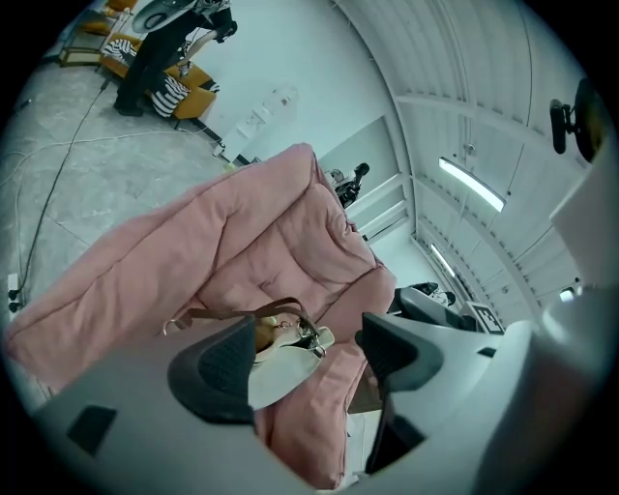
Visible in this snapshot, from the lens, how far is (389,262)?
5001 millimetres

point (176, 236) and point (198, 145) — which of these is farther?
point (198, 145)

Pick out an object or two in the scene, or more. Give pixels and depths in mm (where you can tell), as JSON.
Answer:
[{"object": "pink seat", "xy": [243, 252], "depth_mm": 366}, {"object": "cream backpack", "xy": [281, 372]}]

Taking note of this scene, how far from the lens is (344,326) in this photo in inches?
16.54

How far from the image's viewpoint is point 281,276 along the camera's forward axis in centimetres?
42.4

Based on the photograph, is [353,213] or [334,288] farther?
[353,213]

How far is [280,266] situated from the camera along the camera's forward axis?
0.418 m

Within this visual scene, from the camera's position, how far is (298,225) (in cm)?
41.0

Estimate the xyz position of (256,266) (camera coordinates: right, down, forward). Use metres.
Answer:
(-0.146, 0.054, 0.384)

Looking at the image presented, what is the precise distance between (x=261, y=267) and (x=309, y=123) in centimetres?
235.8

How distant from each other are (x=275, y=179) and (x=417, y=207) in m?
4.628

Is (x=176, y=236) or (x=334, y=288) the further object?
(x=334, y=288)

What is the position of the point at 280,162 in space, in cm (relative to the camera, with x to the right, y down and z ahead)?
(-7.1, -20.5, 32.4)

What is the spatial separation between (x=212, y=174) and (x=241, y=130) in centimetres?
70.1

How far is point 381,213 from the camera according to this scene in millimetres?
3842

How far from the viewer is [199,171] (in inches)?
43.64

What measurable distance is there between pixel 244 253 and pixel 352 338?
0.402 meters

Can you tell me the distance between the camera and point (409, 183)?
3.112 metres
